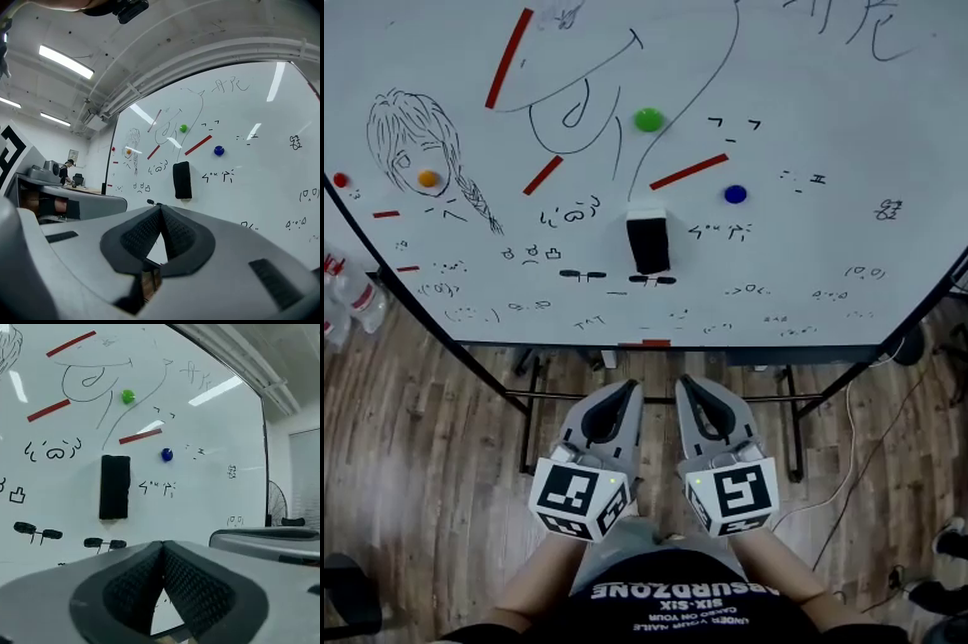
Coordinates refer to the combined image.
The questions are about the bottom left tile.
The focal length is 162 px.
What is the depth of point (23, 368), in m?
0.225
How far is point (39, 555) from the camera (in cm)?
21.4
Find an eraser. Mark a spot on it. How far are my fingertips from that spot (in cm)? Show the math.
Where the fingertips would meet: at (170, 537), depth ~ 11.0 cm
Eraser: at (115, 487), depth ~ 27.0 cm
Ahead = object depth - fingertip depth = 27.0 - 11.0 = 16.0 cm
Right of the fingertips ~ -8.3 cm
Down from the fingertips ~ -1.0 cm
Distance = sqrt(ahead**2 + right**2 + down**2) = sqrt(16.0**2 + (-8.3)**2 + (-1.0)**2) = 18.1 cm
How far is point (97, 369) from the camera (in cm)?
30.3
